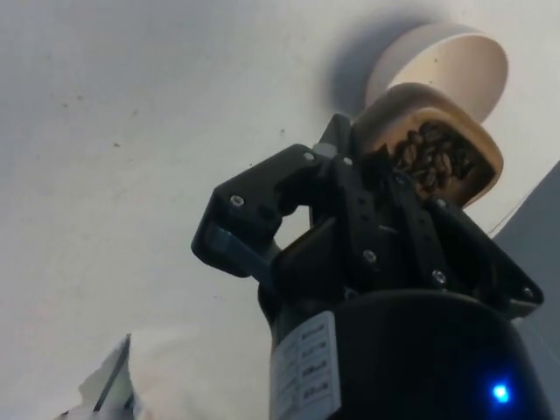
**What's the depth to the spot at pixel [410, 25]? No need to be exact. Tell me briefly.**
Seen from the camera, the spot at pixel [410, 25] lies at a depth of 43 centimeters.

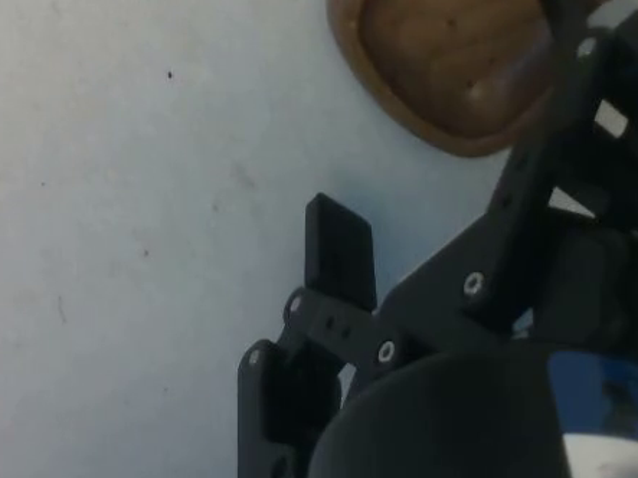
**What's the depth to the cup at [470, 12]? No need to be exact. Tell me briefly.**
Seen from the camera, the cup at [470, 12] lies at a depth of 25 centimeters.

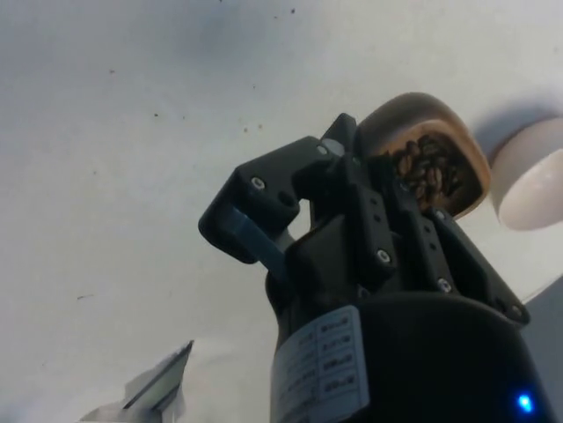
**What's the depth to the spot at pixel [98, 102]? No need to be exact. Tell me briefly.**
Seen from the camera, the spot at pixel [98, 102] lies at a depth of 36 centimeters.

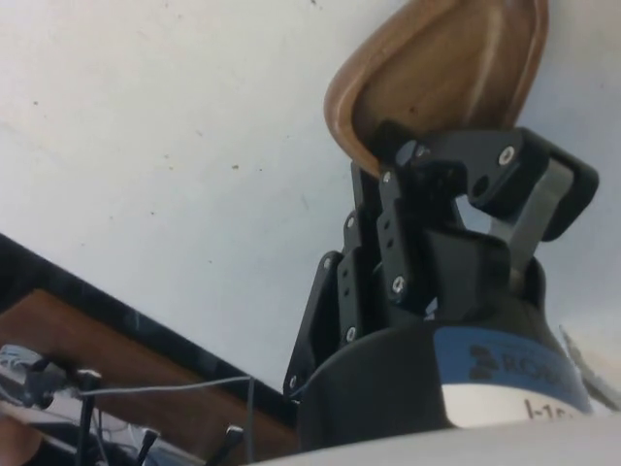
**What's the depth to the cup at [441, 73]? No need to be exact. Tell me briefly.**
Seen from the camera, the cup at [441, 73] lies at a depth of 23 centimeters.

